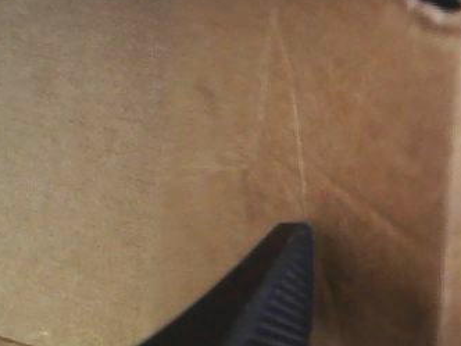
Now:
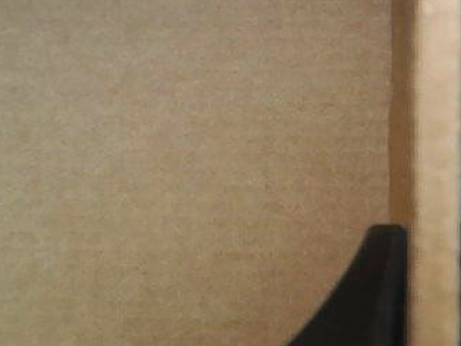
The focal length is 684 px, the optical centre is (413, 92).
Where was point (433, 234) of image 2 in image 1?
moved
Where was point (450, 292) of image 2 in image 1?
moved
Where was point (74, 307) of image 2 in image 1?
out of view
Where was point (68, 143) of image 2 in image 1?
out of view
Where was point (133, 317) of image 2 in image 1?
out of view
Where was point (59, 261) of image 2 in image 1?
out of view
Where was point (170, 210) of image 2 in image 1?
out of view
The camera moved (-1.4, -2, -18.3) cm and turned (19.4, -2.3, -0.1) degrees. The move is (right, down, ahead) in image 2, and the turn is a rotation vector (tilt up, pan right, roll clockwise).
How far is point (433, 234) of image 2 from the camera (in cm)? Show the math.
Match in image 1: it moved, so can't triangulate
Estimated depth: about 8.0 cm
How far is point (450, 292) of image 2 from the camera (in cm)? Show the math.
Match in image 1: it moved, so can't triangulate
Estimated depth: about 8.0 cm
